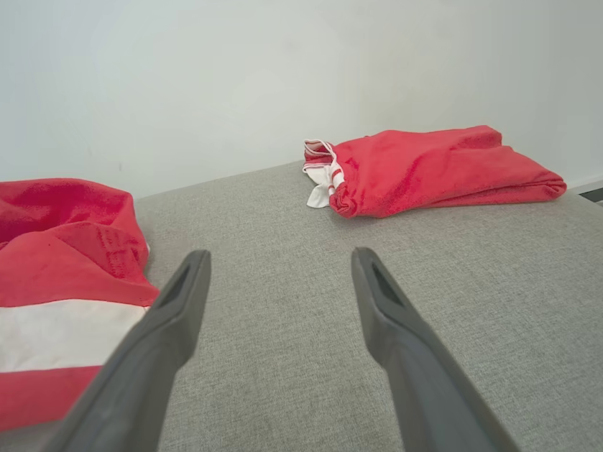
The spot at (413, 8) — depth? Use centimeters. It's about 57.8 centimeters away.
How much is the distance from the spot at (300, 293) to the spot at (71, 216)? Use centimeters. Around 21.0 centimeters, point to point.
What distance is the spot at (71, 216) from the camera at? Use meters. That's 0.293 meters.
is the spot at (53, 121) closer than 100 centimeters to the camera Yes.
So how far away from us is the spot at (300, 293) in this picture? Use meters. The depth is 0.242 meters.
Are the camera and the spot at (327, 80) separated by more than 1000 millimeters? No.
